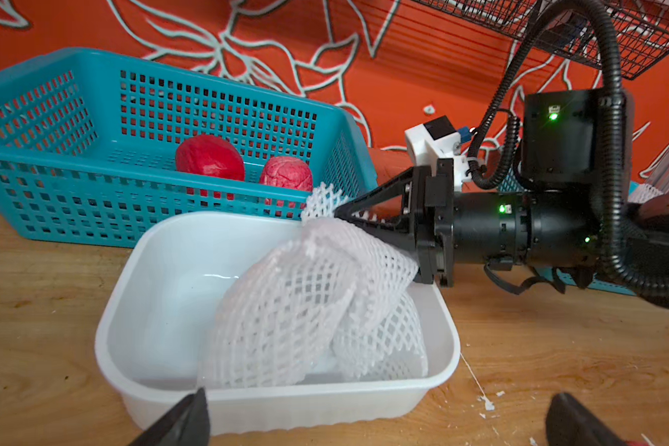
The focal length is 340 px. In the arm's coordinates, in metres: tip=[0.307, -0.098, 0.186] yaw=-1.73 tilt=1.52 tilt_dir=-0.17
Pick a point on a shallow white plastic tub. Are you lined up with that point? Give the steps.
Shallow white plastic tub: at (194, 254)
Spot straight below the gripper: below the image
Offset right in the image ≈ -0.139 m
Offset up in the image ≈ 0.195 m
Image right, in the arm's axes = (cos(yaw), sin(yaw)) = (cos(-1.73), sin(-1.73)) = (-0.159, -0.987)
Image up, in the arm's axes = (-sin(yaw), cos(yaw)) = (0.987, -0.159)
Move = offset right × image right + offset up × image up = -0.139 × (-0.159, -0.987) + 0.195 × (0.987, -0.159) = (0.215, 0.106) m
Goal = tip + move = (0.307, -0.098) + (0.215, 0.106) = (0.522, 0.008) m
Distance to move = √(0.215² + 0.106²) = 0.240 m
Lined up (within 0.02 m)? 0.240 ≥ 0.02, so no
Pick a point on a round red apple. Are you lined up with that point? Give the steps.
Round red apple: at (208, 155)
Spot straight below the gripper: below the image
Offset right in the image ≈ -0.169 m
Offset up in the image ≈ 0.291 m
Image right, in the arm's axes = (cos(yaw), sin(yaw)) = (cos(-1.73), sin(-1.73)) = (-0.159, -0.987)
Image up, in the arm's axes = (-sin(yaw), cos(yaw)) = (0.987, -0.159)
Move = offset right × image right + offset up × image up = -0.169 × (-0.159, -0.987) + 0.291 × (0.987, -0.159) = (0.314, 0.121) m
Goal = tip + move = (0.307, -0.098) + (0.314, 0.121) = (0.621, 0.023) m
Distance to move = √(0.314² + 0.121²) = 0.337 m
Lined up (within 0.02 m)? 0.337 ≥ 0.02, so no
